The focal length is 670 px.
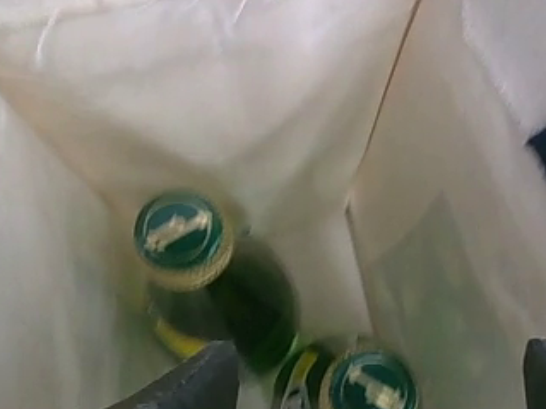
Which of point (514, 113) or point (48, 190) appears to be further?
point (48, 190)

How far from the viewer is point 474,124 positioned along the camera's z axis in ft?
0.598

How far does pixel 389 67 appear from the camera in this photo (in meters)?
0.223

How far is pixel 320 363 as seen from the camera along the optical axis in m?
0.250

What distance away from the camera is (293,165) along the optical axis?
0.858ft

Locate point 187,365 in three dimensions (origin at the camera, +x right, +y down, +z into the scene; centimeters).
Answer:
(-1.6, 3.1, 12.9)

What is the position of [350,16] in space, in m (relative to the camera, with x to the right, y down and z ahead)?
(0.021, -0.051, 0.186)

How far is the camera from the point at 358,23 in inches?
7.45

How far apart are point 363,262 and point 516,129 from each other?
217mm

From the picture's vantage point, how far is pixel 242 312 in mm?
268

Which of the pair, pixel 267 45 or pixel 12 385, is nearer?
pixel 12 385

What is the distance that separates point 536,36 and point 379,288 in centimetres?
22.3

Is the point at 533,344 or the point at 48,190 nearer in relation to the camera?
the point at 533,344

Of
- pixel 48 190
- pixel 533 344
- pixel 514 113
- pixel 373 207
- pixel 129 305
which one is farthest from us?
pixel 373 207

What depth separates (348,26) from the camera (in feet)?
0.621

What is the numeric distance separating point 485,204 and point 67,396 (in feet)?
0.453

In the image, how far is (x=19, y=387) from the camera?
17.6 centimetres

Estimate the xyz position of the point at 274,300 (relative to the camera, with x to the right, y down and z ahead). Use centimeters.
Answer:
(0.1, 4.1, 29.0)

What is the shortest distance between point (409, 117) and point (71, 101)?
108 millimetres

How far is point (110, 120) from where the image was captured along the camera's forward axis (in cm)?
21.4

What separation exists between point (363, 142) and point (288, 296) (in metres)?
0.077

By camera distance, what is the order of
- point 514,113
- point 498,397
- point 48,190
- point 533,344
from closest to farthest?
point 533,344
point 514,113
point 48,190
point 498,397
